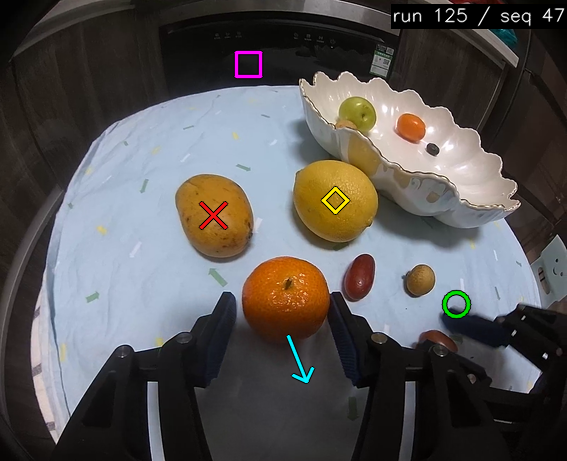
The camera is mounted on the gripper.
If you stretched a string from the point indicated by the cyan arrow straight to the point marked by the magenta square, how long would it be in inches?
23.5 inches
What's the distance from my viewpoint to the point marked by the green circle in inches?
5.1 inches
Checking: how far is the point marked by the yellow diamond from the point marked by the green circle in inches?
5.3 inches
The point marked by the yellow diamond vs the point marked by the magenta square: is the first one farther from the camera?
no
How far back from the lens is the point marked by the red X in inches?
4.8 inches
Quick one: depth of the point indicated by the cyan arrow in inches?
4.1 inches
